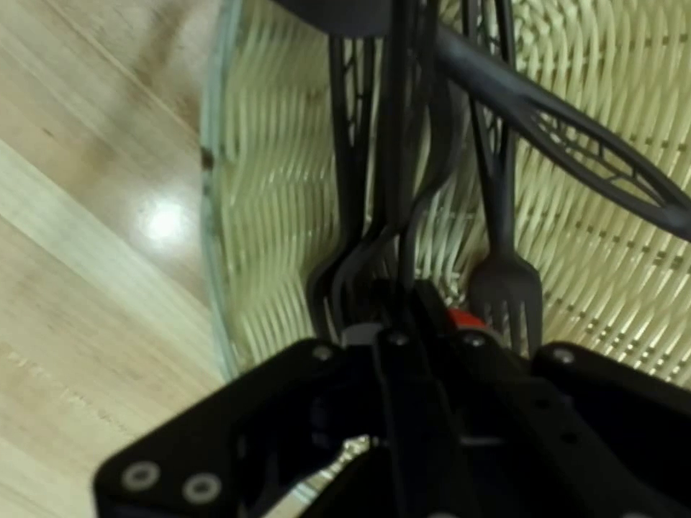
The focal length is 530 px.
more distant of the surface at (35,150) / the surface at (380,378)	the surface at (35,150)
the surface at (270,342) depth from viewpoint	7.6 inches
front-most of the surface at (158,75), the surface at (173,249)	the surface at (158,75)
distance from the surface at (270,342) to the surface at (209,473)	4.3 inches
